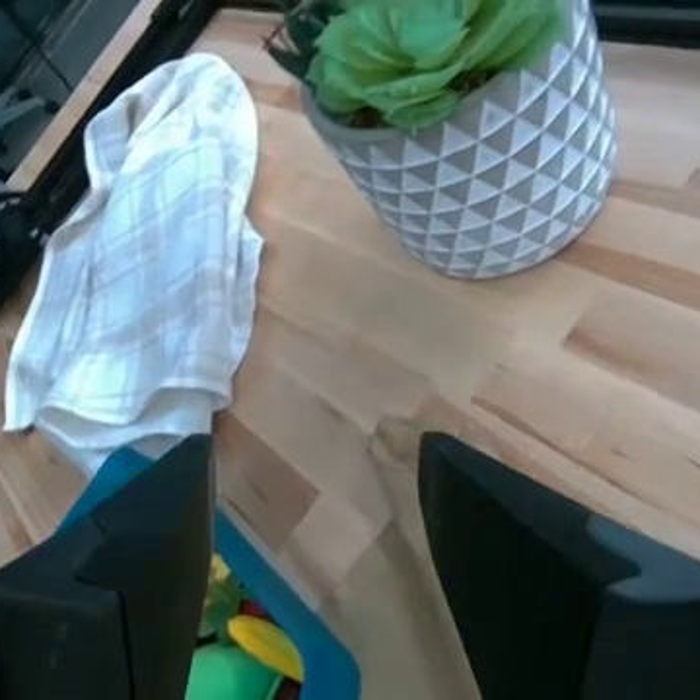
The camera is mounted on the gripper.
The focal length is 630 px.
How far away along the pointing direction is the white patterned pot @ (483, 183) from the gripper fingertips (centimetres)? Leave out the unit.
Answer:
19.7
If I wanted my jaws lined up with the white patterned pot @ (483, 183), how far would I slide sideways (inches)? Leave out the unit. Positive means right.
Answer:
3.4
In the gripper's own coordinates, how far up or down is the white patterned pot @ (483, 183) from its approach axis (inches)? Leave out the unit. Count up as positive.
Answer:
1.0
